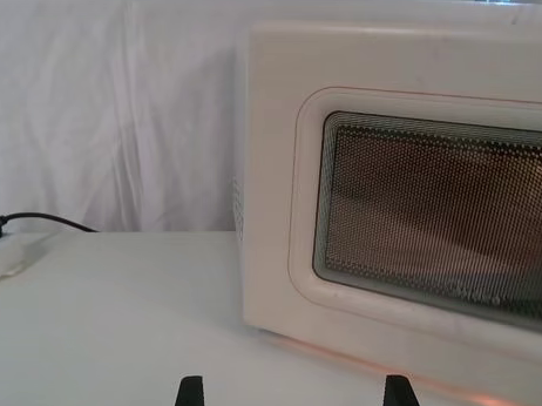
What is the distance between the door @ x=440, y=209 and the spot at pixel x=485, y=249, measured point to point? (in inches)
around 1.5 inches
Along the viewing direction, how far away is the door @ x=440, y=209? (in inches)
around 11.9 inches
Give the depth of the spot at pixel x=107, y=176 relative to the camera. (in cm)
around 65.9 centimeters
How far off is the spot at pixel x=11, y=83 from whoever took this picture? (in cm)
around 60.9 centimeters
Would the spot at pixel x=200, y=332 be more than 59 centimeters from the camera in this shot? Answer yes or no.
no
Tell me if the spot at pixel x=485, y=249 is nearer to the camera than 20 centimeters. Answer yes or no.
no
